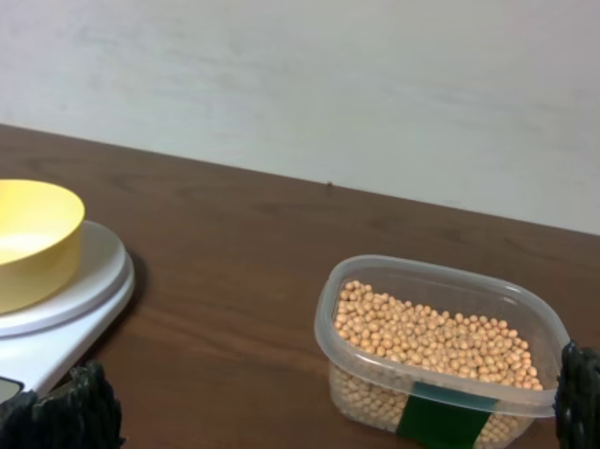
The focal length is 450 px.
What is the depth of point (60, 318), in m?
0.295
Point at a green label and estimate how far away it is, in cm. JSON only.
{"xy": [447, 420], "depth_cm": 25.9}
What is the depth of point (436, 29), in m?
0.512
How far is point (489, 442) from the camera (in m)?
0.271
